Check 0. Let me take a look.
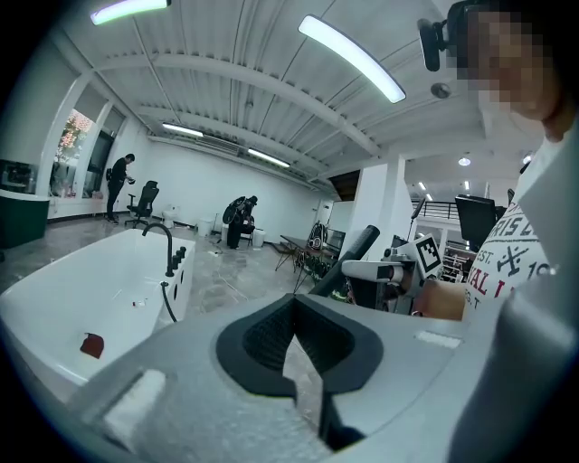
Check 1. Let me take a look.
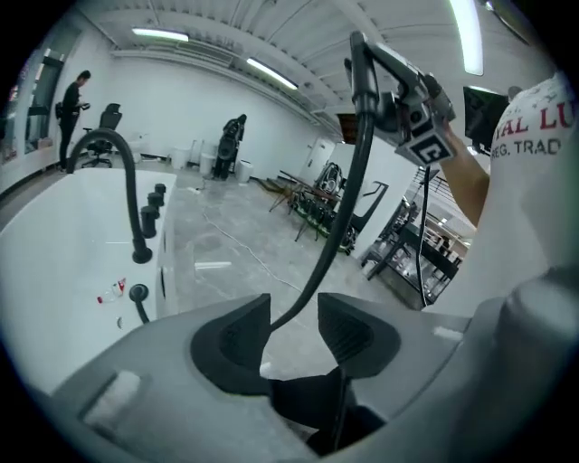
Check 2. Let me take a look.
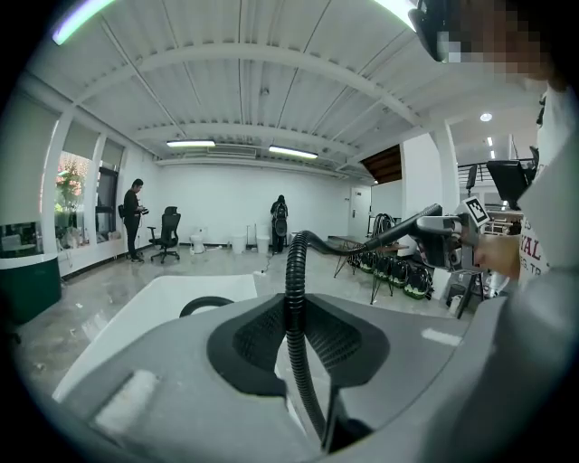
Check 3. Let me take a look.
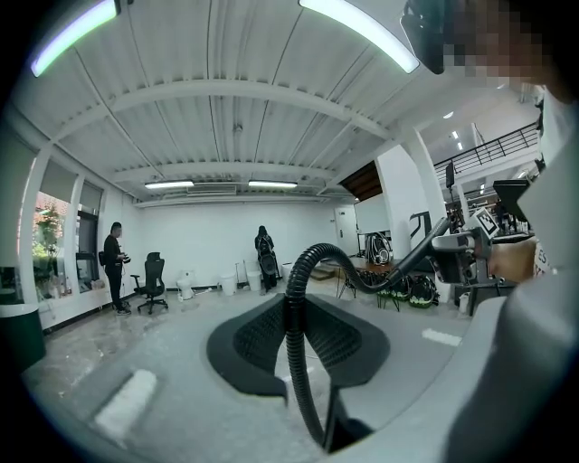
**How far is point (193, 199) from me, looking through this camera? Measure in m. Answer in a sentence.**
The range from the camera to point (193, 199) is 3.17 m.

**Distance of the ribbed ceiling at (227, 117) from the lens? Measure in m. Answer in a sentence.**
The camera sees the ribbed ceiling at (227, 117) at a depth of 1.46 m.

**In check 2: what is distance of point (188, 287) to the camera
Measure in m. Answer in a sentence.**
The distance from the camera to point (188, 287) is 0.82 m.

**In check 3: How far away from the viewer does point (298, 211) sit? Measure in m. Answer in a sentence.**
The range from the camera to point (298, 211) is 4.58 m.

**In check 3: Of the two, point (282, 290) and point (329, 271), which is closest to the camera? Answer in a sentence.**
In the depth comparison of point (282, 290) and point (329, 271), the closer one is point (282, 290).

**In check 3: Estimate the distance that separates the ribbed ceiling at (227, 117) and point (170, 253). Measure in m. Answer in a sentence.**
The 3D distance between the ribbed ceiling at (227, 117) and point (170, 253) comes to 3.67 m.

